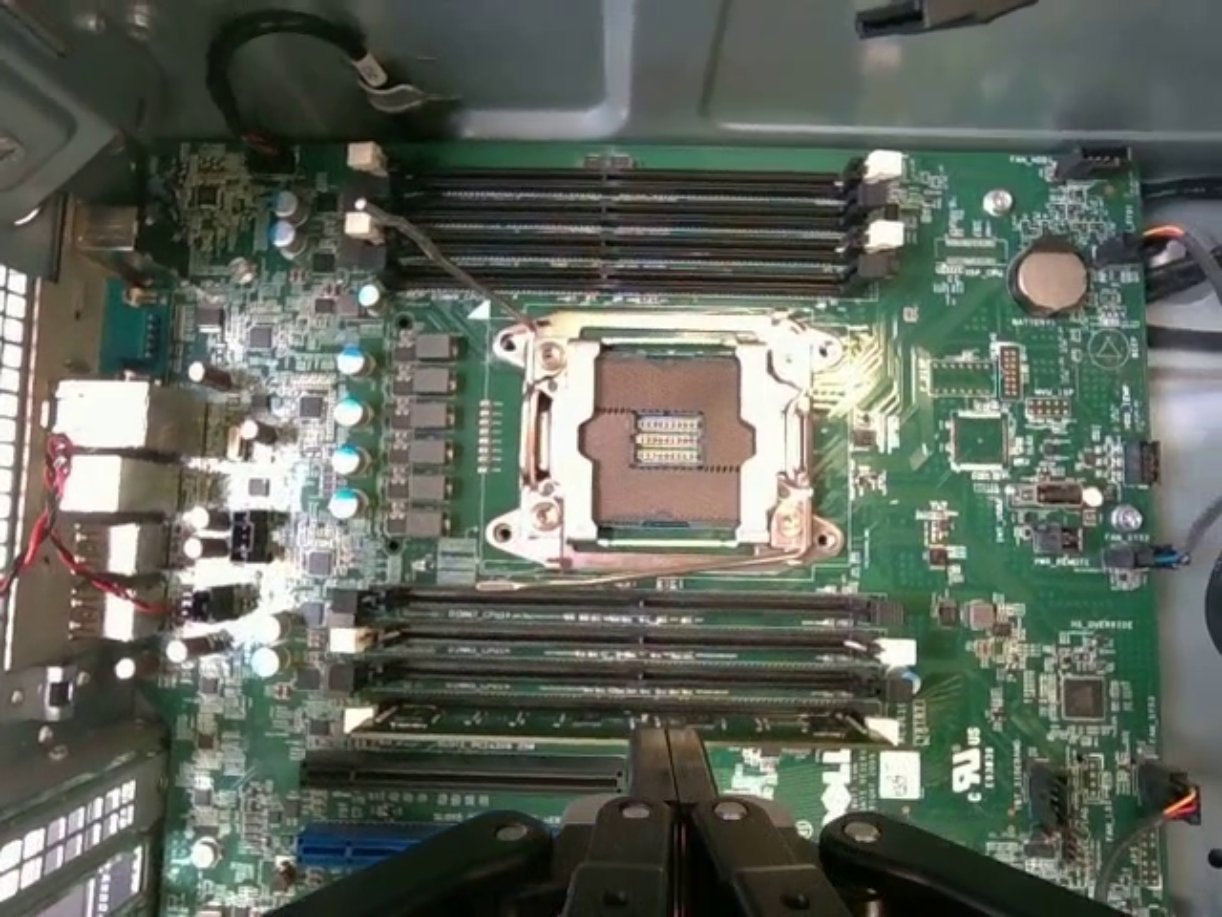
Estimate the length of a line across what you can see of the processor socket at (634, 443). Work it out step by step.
Real size ≈ 8.4 cm
Edge pixels: (522, 443), (810, 443)
Apparent size = 810 - 522 = 288 px
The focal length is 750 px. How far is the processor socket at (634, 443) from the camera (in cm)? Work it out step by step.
Distance from the camera = focal length × real size / apparent size = 750 × 8.4 / 288 = 21.9 cm
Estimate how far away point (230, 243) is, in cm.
23.2
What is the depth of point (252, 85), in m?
0.206
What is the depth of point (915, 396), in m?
0.224
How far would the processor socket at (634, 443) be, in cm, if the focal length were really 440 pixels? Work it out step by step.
Distance from the camera = focal length × real size / apparent size = 440 × 8.4 / 288 = 12.8 cm
